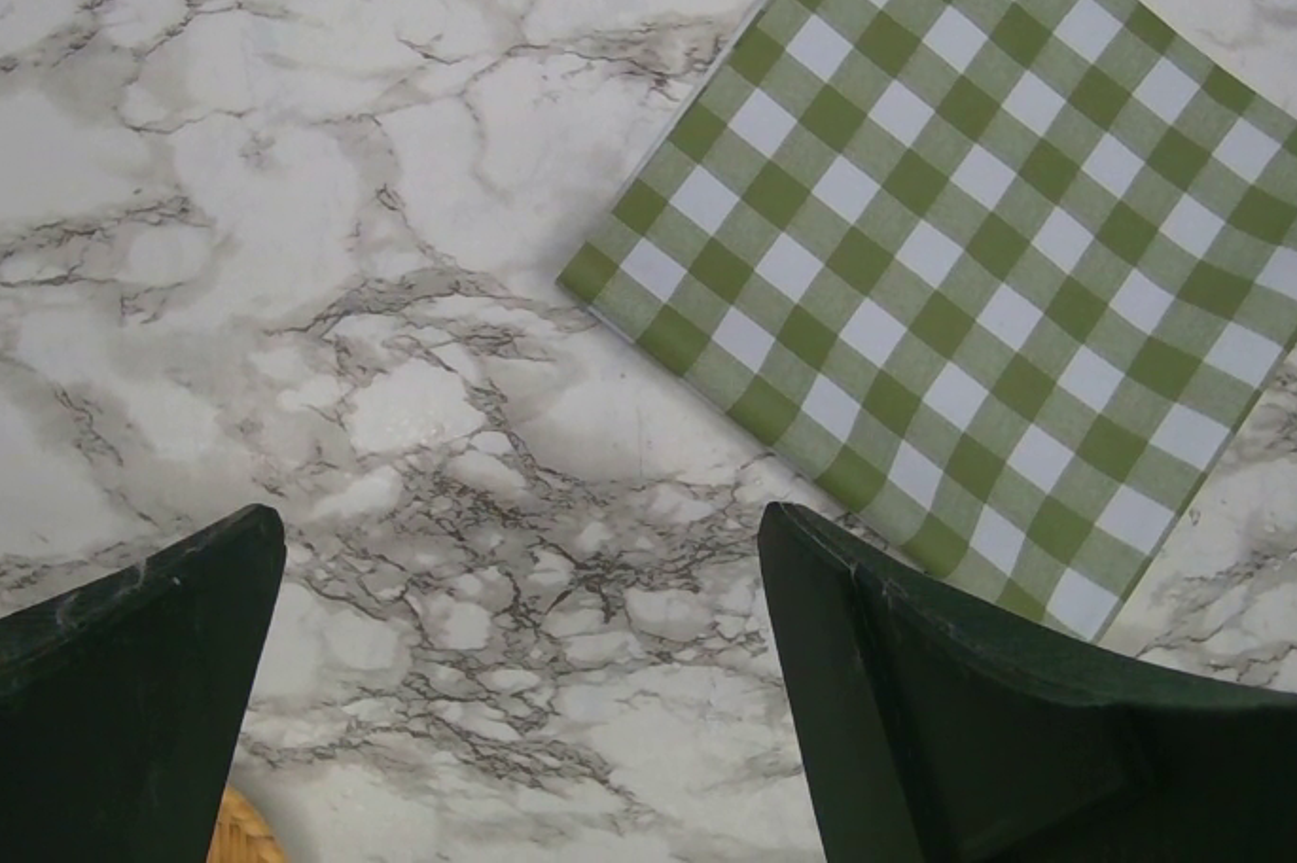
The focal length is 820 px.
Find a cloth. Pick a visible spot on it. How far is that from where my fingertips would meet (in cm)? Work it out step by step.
Where the fingertips would meet: pixel (524, 522), depth ≈ 14.9 cm
Cloth: pixel (977, 239), depth ≈ 38.9 cm
Ahead = object depth - fingertip depth = 38.9 - 14.9 = 24.0 cm
Right of the fingertips ≈ 20.4 cm
Down from the fingertips ≈ -10.5 cm
Distance = √(ahead² + right² + down²) = √(24.0² + 20.4² + (-10.5)²) = 33.2 cm
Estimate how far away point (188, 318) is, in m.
0.356
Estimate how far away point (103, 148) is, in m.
0.356
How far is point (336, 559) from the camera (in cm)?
35.7
